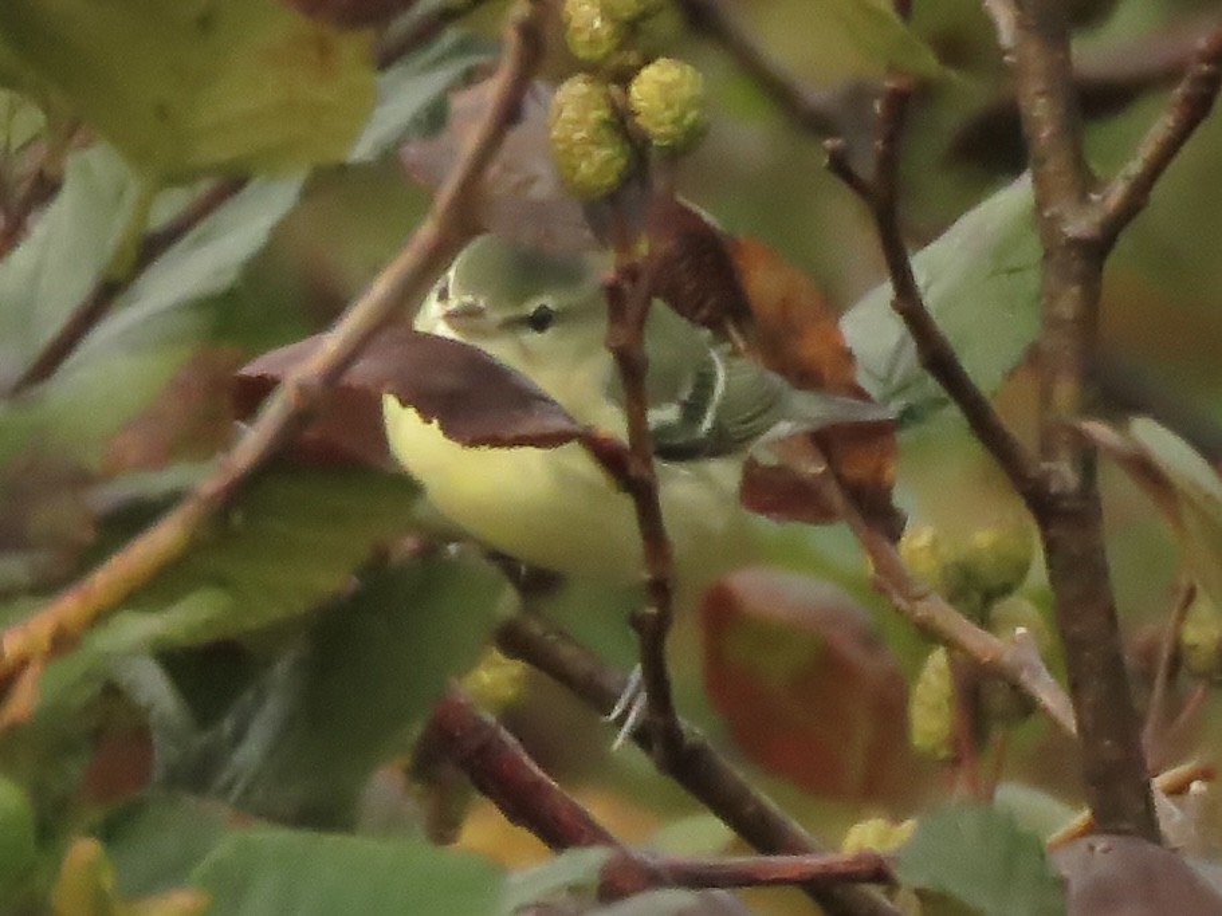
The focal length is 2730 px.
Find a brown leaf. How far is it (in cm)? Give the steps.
Pixel: (420, 385)
Edge pixels: (238, 382), (584, 428)
Size in pixels = sqrt((584 - 238)^2 + (428 - 382)^2) = 349 px
Actual size ≈ 5.8 cm
Distance from the camera = focal length * actual size / size in pixels = 2730 * 5.8 / 349 = 45.4 cm
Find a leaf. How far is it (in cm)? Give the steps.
Pixel: (247, 570)
Edge pixels: (43, 688), (405, 479)
Size in pixels = sqrt((405 - 43)^2 + (688 - 479)^2) = 418 px
Actual size ≈ 6.8 cm
Distance from the camera = focal length * actual size / size in pixels = 2730 * 6.8 / 418 = 44.4 cm
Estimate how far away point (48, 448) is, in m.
0.45
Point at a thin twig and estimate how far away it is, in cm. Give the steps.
Pixel: (647, 498)
Edge pixels: (627, 264), (667, 767)
Size in pixels = sqrt((667 - 627)^2 + (767 - 264)^2) = 505 px
Actual size ≈ 9.3 cm
Distance from the camera = focal length * actual size / size in pixels = 2730 * 9.3 / 505 = 50.3 cm
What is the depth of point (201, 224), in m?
0.52
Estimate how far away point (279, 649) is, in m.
0.48
